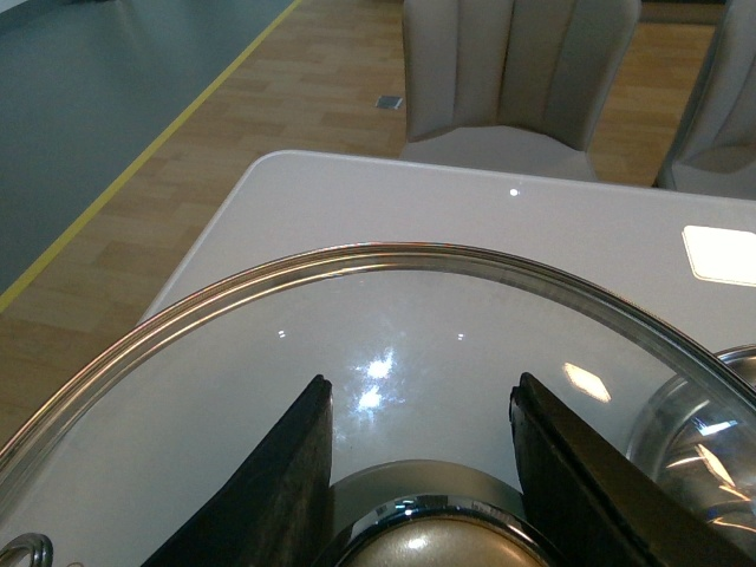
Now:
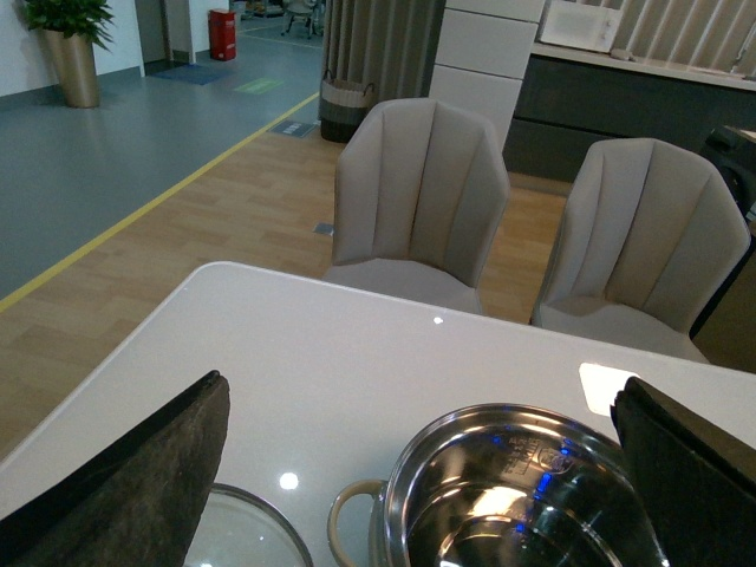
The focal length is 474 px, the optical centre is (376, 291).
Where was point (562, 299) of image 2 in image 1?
[702, 153]
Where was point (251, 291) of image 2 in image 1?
[323, 184]
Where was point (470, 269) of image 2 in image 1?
[578, 129]
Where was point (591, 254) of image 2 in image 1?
[749, 87]
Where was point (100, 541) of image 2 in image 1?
on the gripper
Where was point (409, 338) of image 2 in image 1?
[536, 227]
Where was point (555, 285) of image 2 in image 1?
[694, 136]
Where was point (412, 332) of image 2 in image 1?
[540, 219]
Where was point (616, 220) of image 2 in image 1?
out of view
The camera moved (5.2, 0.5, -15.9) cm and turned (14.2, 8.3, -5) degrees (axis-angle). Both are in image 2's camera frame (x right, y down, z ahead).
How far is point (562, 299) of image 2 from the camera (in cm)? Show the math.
Match in image 1: (702, 153)
Lens distortion: small
With the camera's turn undone = (702, 153) rotated by (-14.2, -8.3, 5) degrees = (606, 303)
Shift in x = 606 - 562 = 44 px
Pixels from centre = 606 - 376 = 230 px
Depth = (focal length · move right - pixels from centre · move ahead) / shift = (474 · 5.2 - 230 · (-15.9)) / 44 = (2464.8 - (-3657)) / 44 = 6121.8 / 44 = 139.1 cm
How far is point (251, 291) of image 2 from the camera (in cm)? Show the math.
Match in image 1: (323, 184)
Lens distortion: small
With the camera's turn undone = (323, 184) rotated by (-14.2, -8.3, 5) degrees = (258, 295)
Shift in x = 258 - 251 = 7 px, too small to triangulate
Depth ≈ 75.8 cm
